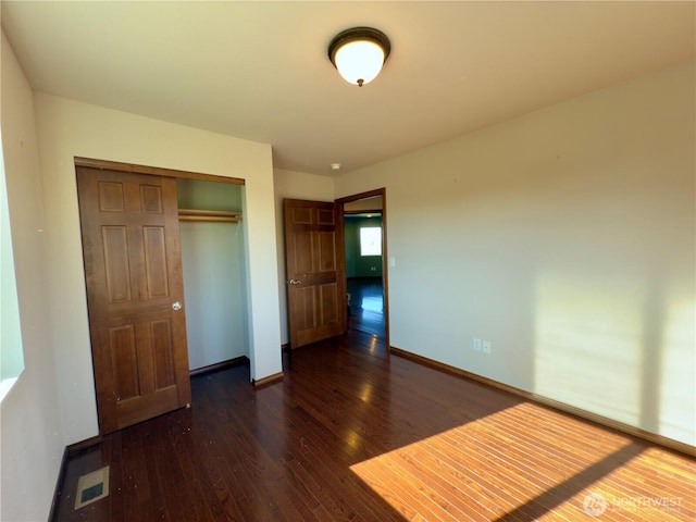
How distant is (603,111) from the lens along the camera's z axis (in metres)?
2.09

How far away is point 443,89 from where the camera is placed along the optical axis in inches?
80.0

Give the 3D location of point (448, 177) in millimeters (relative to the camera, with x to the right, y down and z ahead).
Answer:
(1124, -930, 3084)

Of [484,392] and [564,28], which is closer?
[564,28]

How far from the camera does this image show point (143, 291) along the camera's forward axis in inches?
92.0

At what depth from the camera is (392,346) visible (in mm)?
3797

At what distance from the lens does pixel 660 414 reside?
6.36ft

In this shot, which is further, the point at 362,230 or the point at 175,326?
the point at 362,230

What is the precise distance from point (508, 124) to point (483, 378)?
2519 mm

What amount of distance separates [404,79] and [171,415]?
330cm

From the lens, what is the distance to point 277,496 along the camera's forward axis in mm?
1617

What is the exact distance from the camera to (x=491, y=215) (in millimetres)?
2762

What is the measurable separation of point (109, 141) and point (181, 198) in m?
0.93

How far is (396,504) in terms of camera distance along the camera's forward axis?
153 cm

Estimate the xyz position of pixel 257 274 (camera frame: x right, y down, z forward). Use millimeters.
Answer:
(-967, 145, 2939)

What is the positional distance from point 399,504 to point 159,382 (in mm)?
2165

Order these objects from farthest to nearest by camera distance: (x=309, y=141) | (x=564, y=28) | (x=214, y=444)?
(x=309, y=141) → (x=214, y=444) → (x=564, y=28)

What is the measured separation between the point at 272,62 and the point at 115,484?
110 inches

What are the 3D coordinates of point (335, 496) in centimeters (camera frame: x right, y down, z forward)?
(-7, 136, 160)

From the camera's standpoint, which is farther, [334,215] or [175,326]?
[334,215]

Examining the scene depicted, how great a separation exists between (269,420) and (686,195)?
343 cm

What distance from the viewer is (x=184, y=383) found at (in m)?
2.55

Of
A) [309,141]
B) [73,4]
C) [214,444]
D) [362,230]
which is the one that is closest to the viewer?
[73,4]
